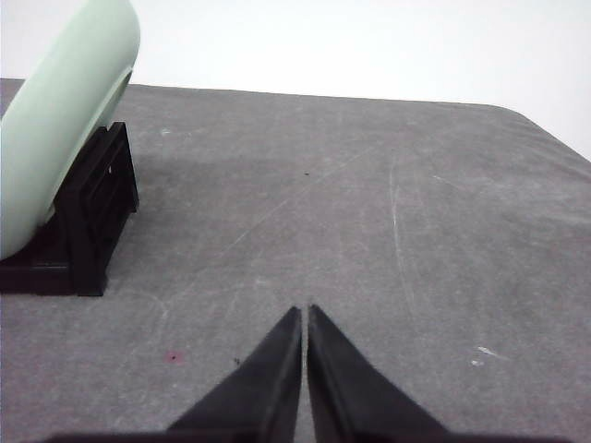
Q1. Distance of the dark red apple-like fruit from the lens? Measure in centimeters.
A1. I can't see the dark red apple-like fruit here.

Q2. Depth to the spot at (311, 214), please. Measure in centimeters.
A2. That's 39.2cm.

